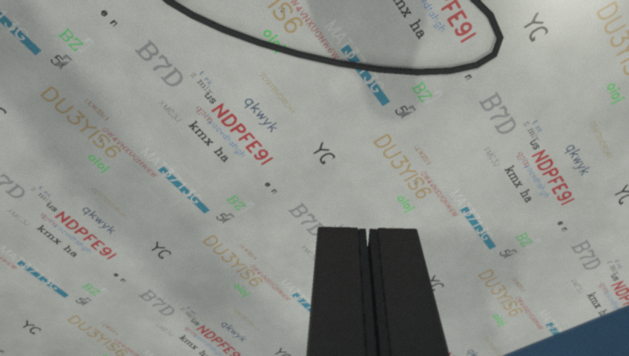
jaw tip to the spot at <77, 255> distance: 397 mm.
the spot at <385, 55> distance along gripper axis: 253 mm.
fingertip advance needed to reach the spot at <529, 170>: 254 mm.
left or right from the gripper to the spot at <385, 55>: Right.
